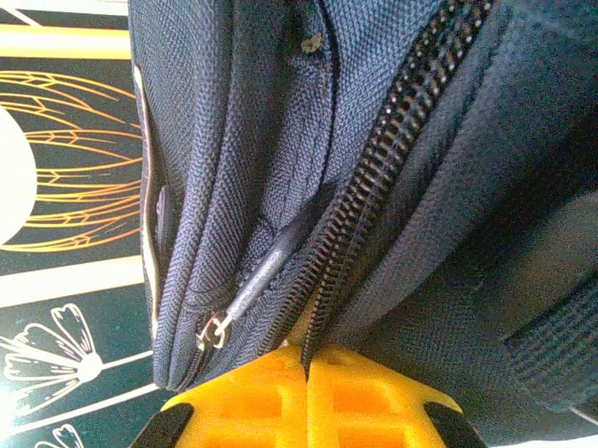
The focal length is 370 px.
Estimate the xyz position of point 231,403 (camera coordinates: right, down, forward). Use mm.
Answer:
(-13, 33, 69)

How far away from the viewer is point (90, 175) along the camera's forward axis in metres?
0.552

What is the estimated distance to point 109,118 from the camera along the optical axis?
56.1cm

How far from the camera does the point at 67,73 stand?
1.772 ft

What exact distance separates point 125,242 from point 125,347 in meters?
0.164

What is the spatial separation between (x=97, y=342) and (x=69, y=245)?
0.500ft

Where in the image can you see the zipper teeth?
[392,159]

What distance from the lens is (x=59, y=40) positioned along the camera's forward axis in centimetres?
53.5

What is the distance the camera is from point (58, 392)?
1.761 feet

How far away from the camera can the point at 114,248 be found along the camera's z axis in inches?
22.18

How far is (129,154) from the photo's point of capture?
570 mm

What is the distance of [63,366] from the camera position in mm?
539

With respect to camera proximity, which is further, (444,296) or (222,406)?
(444,296)

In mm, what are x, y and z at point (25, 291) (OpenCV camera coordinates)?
(-391, 91, 523)

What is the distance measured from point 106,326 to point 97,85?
0.367 m

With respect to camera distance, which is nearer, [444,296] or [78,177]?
[444,296]

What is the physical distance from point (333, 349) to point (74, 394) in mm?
613

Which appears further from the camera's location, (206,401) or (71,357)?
(71,357)
